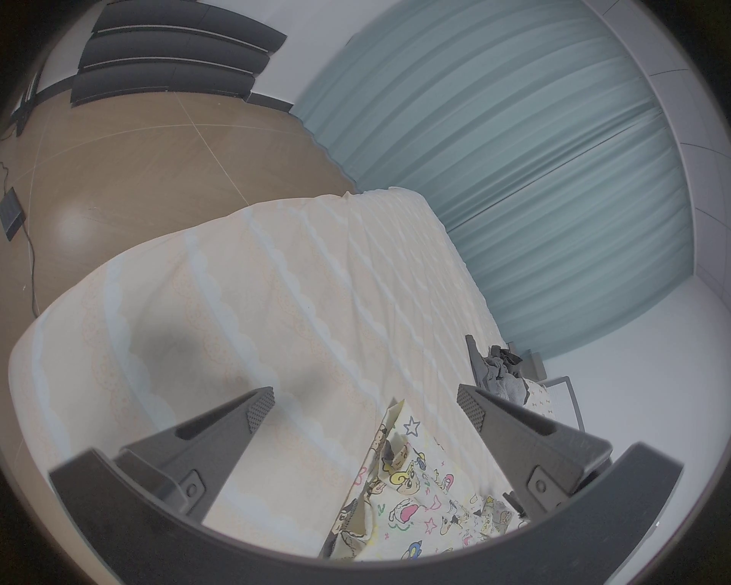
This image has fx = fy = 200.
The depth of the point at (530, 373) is 5 ft.
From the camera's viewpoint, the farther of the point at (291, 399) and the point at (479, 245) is the point at (479, 245).
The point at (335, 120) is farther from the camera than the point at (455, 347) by 3 ft.
